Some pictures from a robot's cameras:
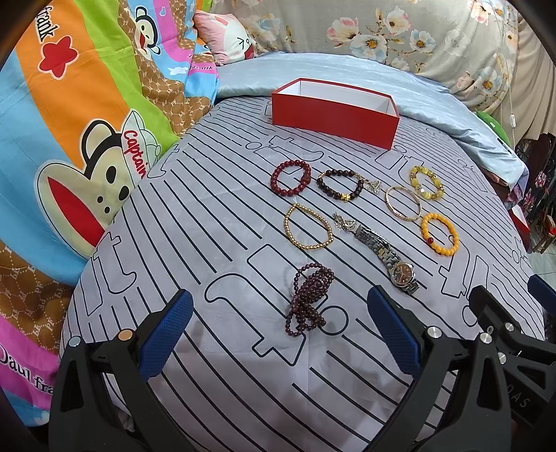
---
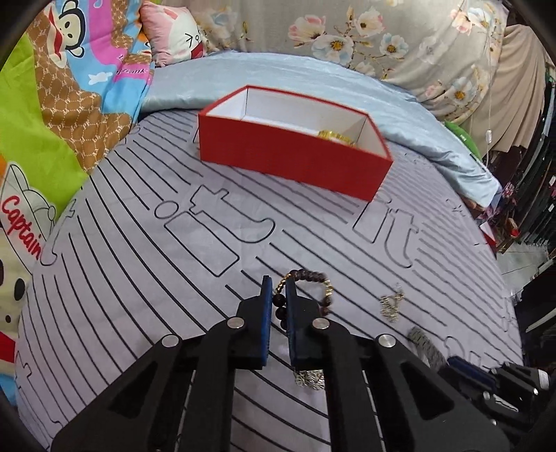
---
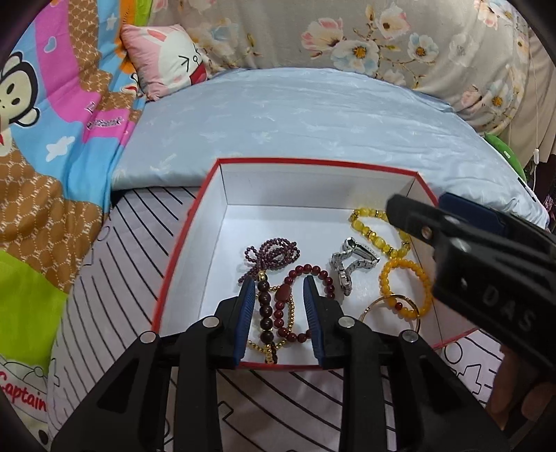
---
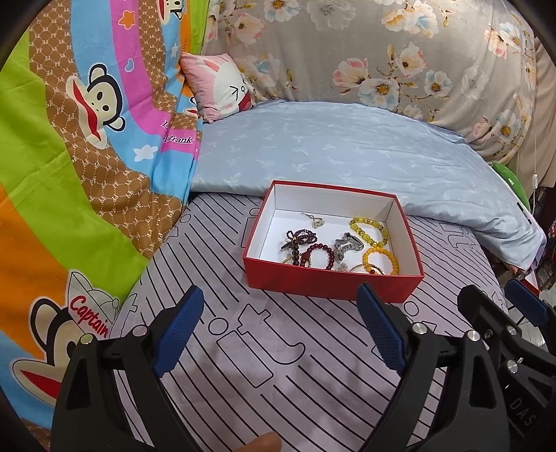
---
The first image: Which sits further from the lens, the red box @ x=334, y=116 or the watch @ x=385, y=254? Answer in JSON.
{"answer": "red box"}
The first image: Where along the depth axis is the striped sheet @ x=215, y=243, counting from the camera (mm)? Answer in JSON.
{"answer_mm": 207}
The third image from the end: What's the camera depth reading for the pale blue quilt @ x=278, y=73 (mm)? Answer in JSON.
{"answer_mm": 577}
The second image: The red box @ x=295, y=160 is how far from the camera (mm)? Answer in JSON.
{"answer_mm": 231}
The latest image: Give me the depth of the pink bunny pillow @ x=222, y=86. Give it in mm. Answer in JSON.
{"answer_mm": 746}
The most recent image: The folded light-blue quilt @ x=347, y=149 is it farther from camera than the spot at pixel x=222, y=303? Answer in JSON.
{"answer": true}
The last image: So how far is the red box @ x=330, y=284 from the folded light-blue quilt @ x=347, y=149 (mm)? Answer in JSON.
{"answer_mm": 452}
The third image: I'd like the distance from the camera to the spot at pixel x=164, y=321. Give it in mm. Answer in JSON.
{"answer_mm": 104}
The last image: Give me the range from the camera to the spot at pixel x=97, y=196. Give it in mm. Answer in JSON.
{"answer_mm": 274}
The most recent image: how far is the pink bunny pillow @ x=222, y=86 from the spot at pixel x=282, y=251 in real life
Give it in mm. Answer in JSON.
{"answer_mm": 787}
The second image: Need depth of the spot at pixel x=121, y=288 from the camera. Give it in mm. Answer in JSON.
{"answer_mm": 135}
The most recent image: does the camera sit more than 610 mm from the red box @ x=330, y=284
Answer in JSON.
{"answer": false}
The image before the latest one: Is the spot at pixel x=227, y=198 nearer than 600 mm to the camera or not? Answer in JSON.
{"answer": true}
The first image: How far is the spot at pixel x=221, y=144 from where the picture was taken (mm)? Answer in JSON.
{"answer_mm": 329}
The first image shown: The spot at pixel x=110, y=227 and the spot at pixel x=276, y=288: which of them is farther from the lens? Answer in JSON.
{"answer": "spot at pixel x=110, y=227"}
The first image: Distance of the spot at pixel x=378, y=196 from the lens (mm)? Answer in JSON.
{"answer_mm": 252}
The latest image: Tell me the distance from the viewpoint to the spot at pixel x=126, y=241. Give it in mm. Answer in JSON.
{"answer_mm": 317}
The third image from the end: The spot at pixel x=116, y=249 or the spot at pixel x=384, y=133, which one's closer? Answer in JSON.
{"answer": "spot at pixel x=116, y=249"}
